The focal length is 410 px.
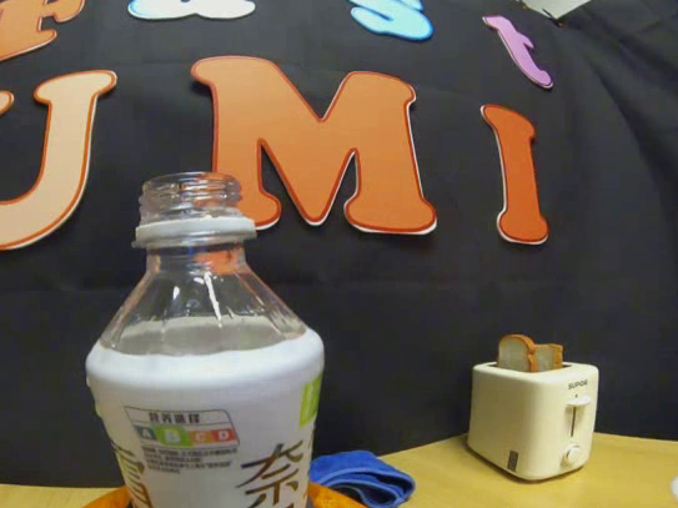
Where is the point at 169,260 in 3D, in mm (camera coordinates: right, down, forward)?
(-37, 1, 83)

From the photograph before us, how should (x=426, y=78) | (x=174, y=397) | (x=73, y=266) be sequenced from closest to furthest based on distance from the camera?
(x=174, y=397), (x=73, y=266), (x=426, y=78)

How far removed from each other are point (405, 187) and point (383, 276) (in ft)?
0.493

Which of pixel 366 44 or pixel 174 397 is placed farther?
pixel 366 44

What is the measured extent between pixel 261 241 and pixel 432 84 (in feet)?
1.577

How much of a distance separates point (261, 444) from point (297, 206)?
43.3cm

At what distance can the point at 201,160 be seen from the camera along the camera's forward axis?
45.9 centimetres

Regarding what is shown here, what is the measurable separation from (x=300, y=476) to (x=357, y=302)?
0.432 meters

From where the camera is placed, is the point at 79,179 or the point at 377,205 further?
the point at 377,205

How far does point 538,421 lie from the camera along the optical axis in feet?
1.381

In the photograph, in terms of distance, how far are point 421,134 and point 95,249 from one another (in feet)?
1.679

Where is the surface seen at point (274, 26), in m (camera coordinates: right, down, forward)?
(-0.073, -0.447, 0.581)

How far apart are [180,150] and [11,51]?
1.365 ft

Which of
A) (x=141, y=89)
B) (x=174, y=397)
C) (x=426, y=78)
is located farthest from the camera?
(x=426, y=78)

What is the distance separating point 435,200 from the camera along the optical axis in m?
0.601

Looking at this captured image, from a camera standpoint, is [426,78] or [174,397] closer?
[174,397]

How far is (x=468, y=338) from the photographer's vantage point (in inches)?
24.04

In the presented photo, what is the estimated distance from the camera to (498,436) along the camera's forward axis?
485mm

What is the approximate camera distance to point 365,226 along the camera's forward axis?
52.9cm

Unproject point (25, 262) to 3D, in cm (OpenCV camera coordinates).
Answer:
(-35.4, 0.0, 35.5)

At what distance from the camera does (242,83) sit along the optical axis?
50.9cm

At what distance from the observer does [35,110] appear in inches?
15.97

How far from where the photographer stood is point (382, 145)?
568 mm
